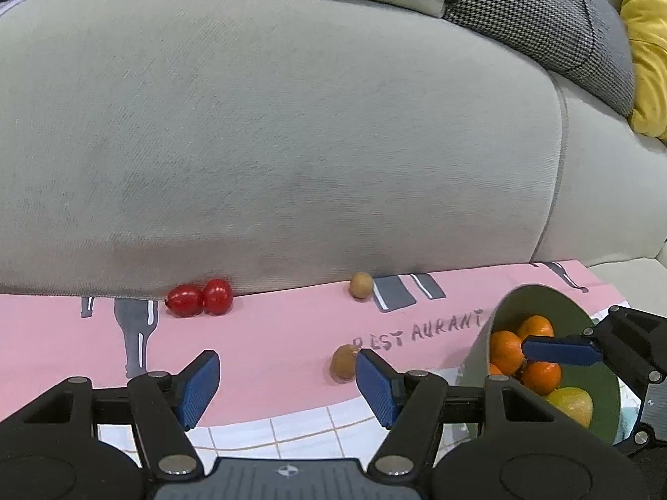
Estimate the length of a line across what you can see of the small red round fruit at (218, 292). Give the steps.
True size ≈ 3.1 cm
Edges: (218, 279), (218, 314)
Size in the image = 314 − 279 = 35 px
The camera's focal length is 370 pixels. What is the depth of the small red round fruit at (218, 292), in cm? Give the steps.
Depth = focal length × true size / size in the image = 370 × 3.1 / 35 = 32.8 cm
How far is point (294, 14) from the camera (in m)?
0.255
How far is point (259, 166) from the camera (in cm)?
29.3
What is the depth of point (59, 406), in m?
0.077
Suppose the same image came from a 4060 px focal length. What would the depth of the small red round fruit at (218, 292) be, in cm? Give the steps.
Depth = focal length × true size / size in the image = 4060 × 3.1 / 35 = 359.6 cm
